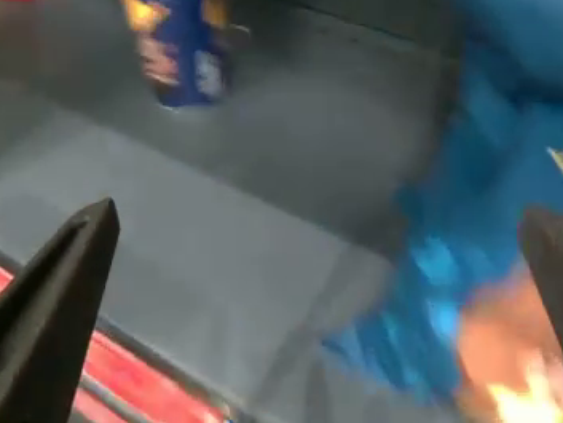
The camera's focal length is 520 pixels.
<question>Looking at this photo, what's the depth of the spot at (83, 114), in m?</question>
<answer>0.428 metres</answer>
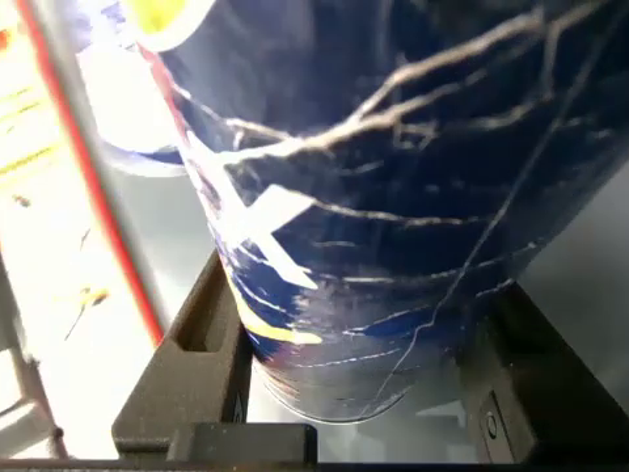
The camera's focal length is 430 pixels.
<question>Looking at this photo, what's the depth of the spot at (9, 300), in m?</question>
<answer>0.407 metres</answer>
